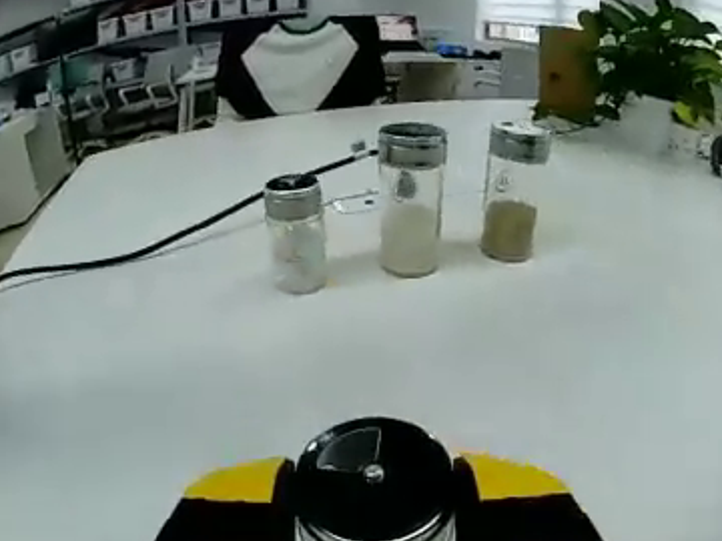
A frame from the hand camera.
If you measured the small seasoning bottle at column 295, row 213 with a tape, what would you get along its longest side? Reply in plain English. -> The actual length of the small seasoning bottle at column 295, row 213 is close to 9.6 cm.
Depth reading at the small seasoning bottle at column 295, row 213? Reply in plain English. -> The estimated depth of the small seasoning bottle at column 295, row 213 from the camera is 30.7 cm.
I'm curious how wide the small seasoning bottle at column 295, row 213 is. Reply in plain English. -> The breadth of the small seasoning bottle at column 295, row 213 is about 4.0 cm.
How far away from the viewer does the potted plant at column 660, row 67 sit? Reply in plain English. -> From where the picture was taken, the potted plant at column 660, row 67 is about 64.5 cm away.
